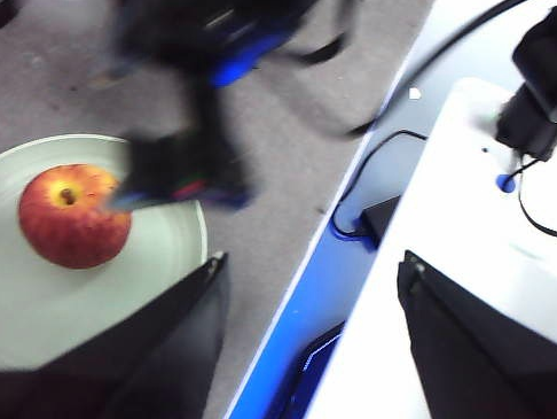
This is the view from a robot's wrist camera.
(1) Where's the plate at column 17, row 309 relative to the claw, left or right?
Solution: Left
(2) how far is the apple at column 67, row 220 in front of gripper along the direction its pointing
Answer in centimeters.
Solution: 21.0 cm
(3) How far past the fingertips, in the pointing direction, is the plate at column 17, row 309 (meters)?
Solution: 0.216 m
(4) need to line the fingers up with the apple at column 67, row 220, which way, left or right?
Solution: Left
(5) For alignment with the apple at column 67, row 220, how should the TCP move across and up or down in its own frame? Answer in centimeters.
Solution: Left by 16.8 cm, down by 8.8 cm
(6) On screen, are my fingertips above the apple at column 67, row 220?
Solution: No
